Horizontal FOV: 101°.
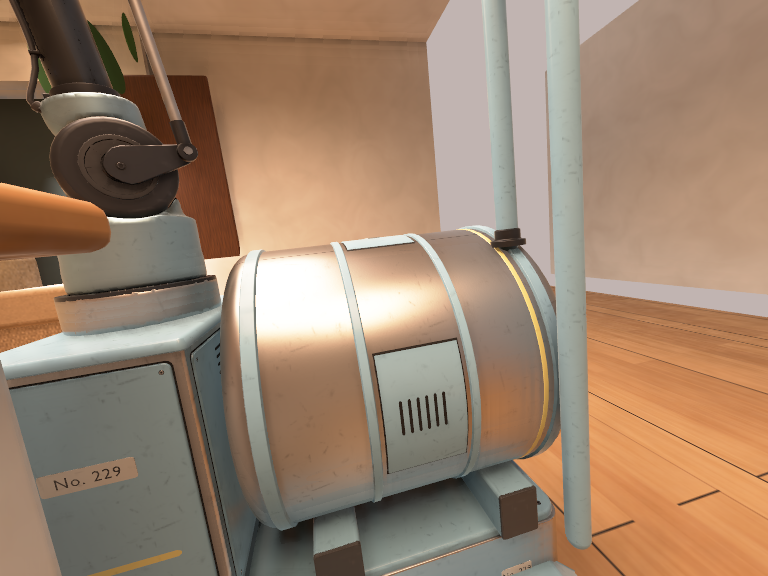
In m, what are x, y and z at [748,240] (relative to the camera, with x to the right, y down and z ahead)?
(2.844, -0.371, 2.479)

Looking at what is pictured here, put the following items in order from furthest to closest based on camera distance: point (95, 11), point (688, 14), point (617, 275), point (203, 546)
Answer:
point (617, 275), point (688, 14), point (95, 11), point (203, 546)

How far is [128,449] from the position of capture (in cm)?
33.2

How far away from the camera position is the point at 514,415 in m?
0.421

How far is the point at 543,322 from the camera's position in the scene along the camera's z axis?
1.406 ft

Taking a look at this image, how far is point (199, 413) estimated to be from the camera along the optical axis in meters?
0.354

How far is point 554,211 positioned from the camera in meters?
0.372

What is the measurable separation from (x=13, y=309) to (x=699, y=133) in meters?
5.492

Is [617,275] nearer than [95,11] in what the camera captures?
No

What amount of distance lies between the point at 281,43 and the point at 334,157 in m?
1.104

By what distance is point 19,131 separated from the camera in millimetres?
2681

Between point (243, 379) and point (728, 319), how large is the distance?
9.192 feet

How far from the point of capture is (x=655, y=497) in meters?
0.780

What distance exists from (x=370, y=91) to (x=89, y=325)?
3476 millimetres

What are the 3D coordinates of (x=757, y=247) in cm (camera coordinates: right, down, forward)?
(286.2, -31.0, 243.4)

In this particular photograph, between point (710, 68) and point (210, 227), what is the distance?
4453 mm

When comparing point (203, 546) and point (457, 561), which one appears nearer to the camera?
point (203, 546)

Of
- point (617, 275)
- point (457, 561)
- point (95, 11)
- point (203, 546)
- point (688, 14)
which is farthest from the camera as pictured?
point (617, 275)

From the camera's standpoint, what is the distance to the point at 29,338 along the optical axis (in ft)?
7.536

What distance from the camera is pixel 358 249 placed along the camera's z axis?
48.5 centimetres

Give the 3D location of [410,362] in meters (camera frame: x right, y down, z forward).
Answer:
(0.032, 0.090, 0.383)

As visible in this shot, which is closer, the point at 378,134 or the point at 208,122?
the point at 208,122

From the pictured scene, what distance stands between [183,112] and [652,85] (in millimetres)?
4268
